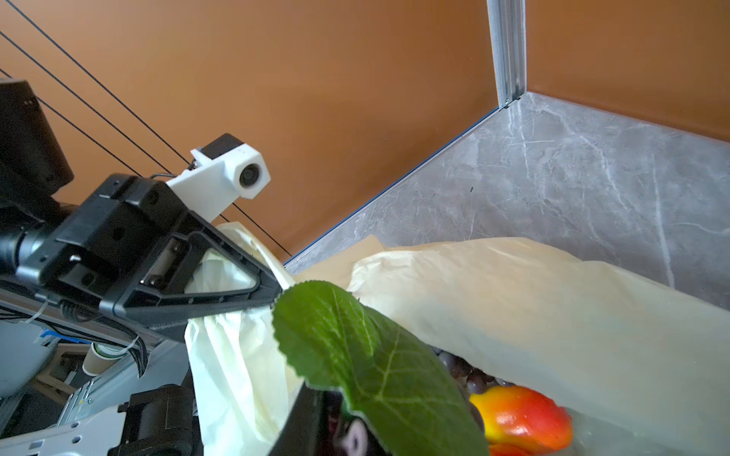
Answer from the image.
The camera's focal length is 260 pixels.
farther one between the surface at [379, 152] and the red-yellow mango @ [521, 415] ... the surface at [379, 152]
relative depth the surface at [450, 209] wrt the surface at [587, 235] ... 12.5 cm
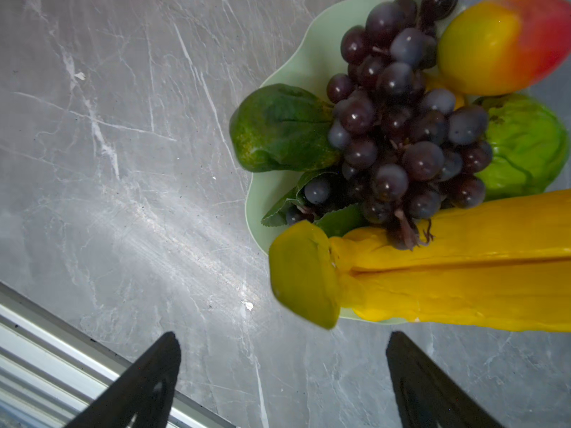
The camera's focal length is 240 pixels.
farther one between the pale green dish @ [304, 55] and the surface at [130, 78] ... the surface at [130, 78]
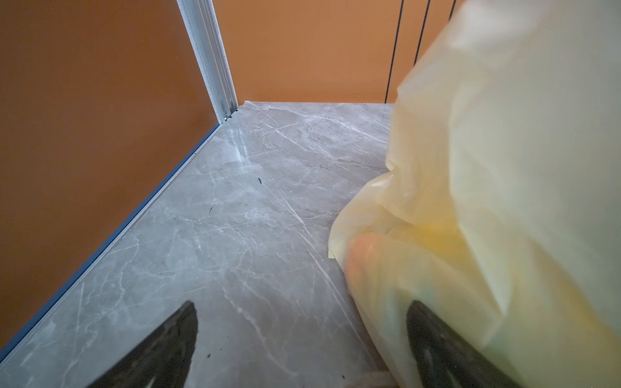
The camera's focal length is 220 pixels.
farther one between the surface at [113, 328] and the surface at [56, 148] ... the surface at [56, 148]
